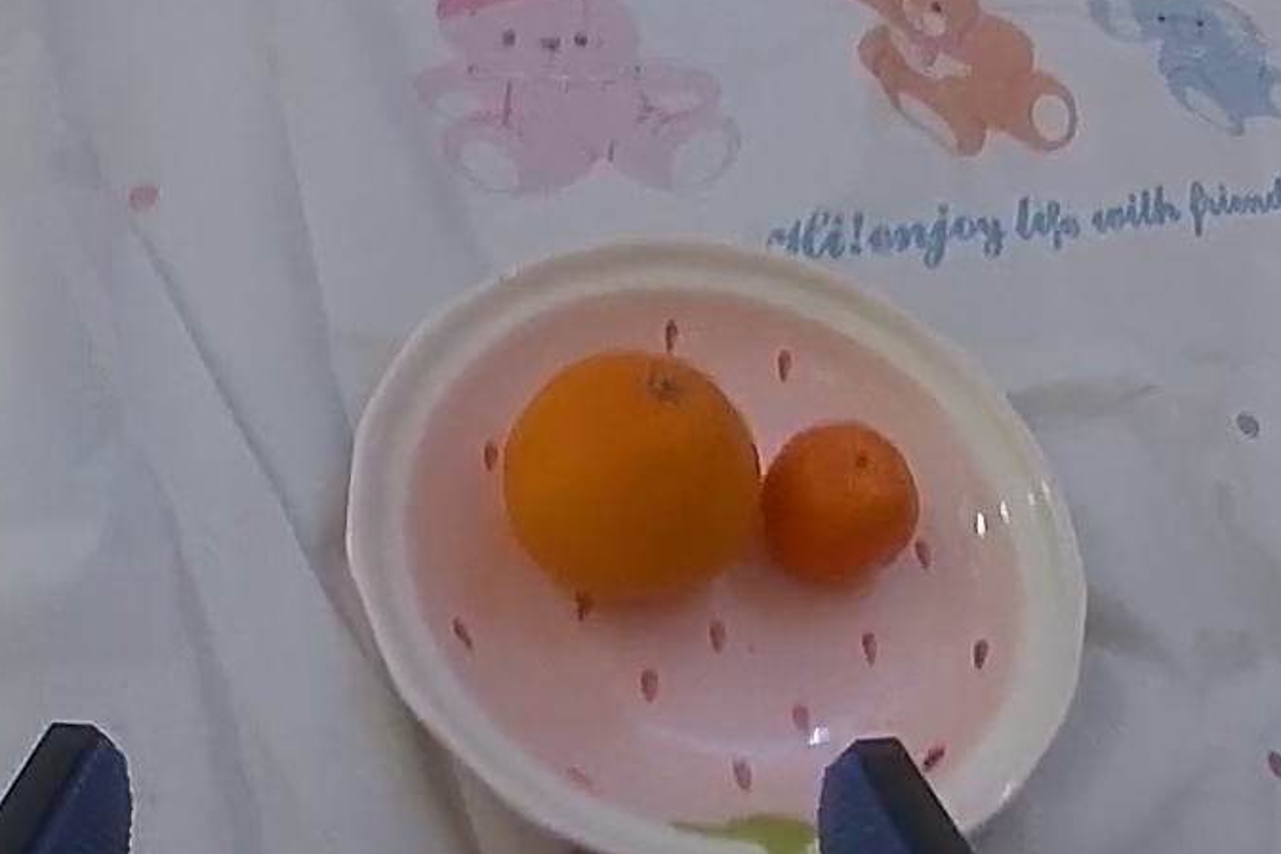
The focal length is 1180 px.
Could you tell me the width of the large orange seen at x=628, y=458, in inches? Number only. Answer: 2.5
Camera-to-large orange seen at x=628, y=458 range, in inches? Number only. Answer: 10.6
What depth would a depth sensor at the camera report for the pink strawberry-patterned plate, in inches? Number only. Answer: 11.1
